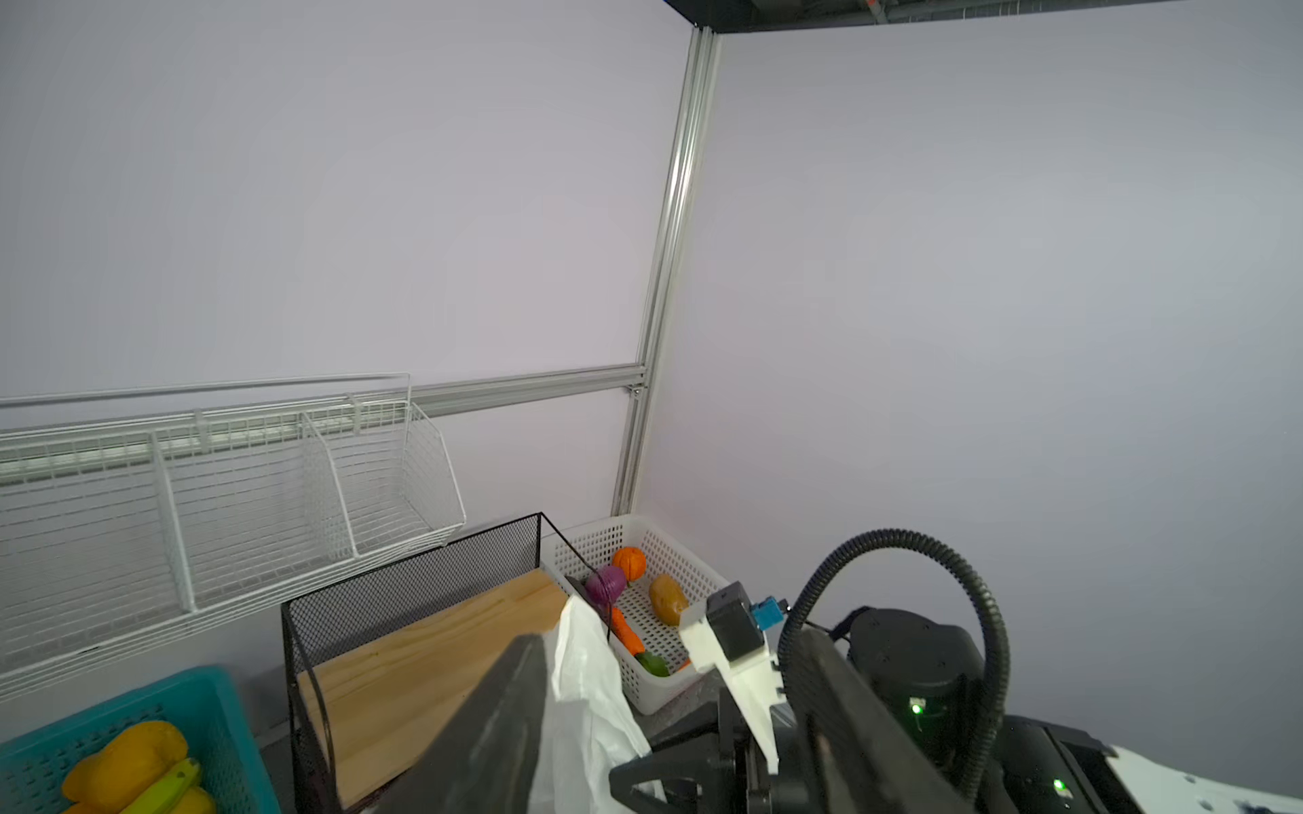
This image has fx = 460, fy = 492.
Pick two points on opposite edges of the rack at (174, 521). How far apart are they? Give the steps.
True size ≈ 18.1 cm
Edge pixels: (168, 416), (238, 616)
Apparent size = √((238 − 168)² + (616 − 416)²) = 212 px
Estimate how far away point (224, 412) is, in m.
0.435
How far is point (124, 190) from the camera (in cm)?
36.2
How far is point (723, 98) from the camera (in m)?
0.780
